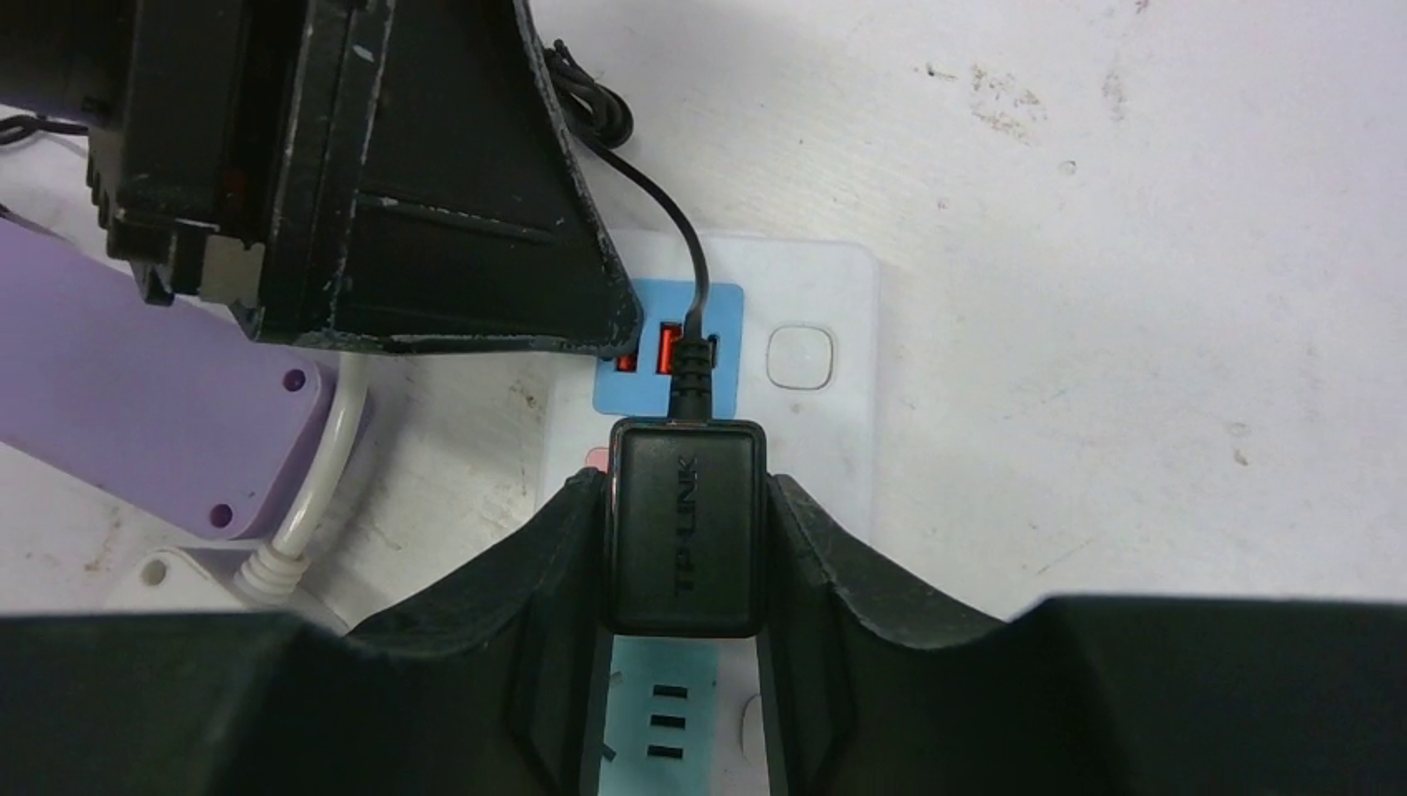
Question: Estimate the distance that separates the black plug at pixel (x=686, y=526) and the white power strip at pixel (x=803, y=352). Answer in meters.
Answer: 0.064

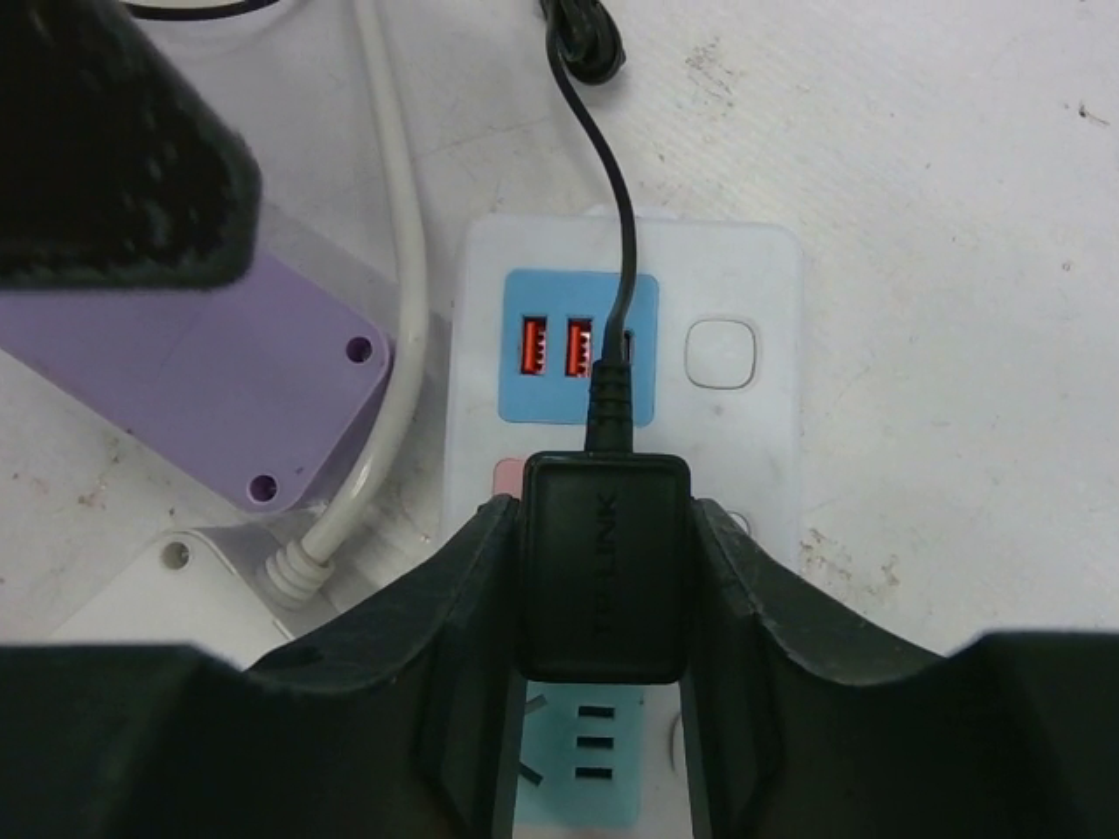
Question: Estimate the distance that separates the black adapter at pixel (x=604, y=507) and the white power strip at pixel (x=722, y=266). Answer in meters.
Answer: 0.073

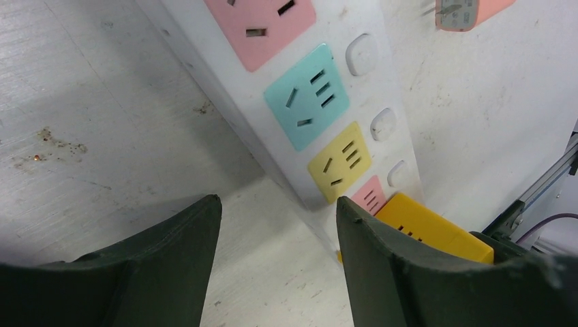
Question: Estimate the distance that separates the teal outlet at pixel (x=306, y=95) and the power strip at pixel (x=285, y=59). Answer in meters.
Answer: 0.018

